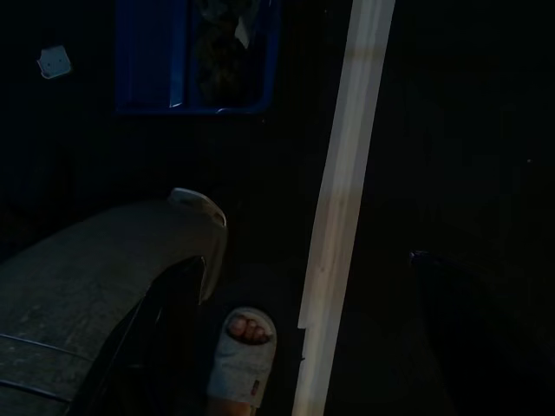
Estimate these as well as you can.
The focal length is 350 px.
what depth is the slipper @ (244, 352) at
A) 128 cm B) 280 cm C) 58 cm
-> C
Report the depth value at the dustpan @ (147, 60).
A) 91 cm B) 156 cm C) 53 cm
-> C
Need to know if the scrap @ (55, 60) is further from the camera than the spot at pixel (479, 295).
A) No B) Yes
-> B
